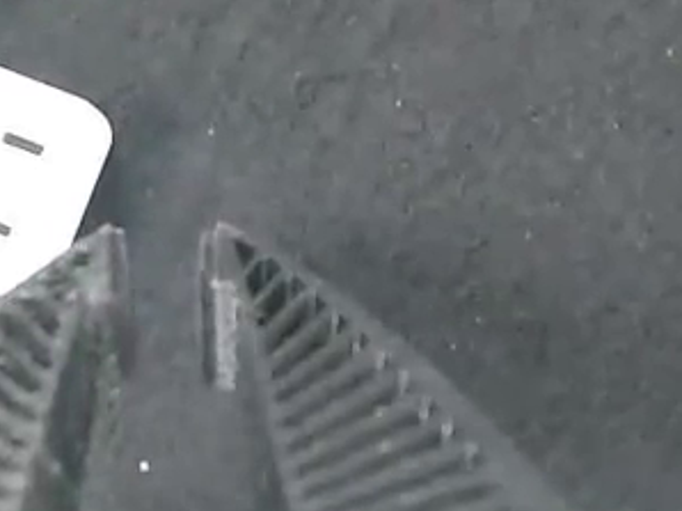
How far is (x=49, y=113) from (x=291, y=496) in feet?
0.23

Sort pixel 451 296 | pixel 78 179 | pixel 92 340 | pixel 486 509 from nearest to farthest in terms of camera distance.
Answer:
1. pixel 486 509
2. pixel 92 340
3. pixel 78 179
4. pixel 451 296

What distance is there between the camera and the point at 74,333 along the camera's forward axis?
0.353ft

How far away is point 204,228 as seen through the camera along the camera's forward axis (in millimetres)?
162

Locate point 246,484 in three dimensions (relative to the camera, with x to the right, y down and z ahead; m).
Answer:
(-0.015, 0.035, 0.164)

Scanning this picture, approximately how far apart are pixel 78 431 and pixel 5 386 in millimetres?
11

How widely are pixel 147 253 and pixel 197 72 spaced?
30mm

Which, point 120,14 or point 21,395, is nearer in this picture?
point 21,395

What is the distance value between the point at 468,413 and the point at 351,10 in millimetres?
84

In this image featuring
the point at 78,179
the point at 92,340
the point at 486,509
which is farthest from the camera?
the point at 78,179

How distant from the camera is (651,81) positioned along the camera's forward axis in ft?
0.57

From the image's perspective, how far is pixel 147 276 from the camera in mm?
161

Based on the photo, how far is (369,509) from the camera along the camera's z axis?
9.1 centimetres

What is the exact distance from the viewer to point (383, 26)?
6.52 inches

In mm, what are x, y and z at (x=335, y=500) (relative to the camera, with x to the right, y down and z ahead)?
(-1, 20, 92)

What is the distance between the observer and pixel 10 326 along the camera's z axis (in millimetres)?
106

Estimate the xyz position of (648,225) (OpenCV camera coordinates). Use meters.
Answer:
(0.049, -0.005, 0.173)

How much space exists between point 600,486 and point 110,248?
0.09 metres

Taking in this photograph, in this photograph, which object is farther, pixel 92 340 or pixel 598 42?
pixel 598 42

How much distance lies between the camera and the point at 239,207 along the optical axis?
162 mm

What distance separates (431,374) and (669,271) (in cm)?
8.1

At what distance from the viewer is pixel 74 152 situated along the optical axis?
14.2cm

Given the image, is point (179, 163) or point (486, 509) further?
point (179, 163)
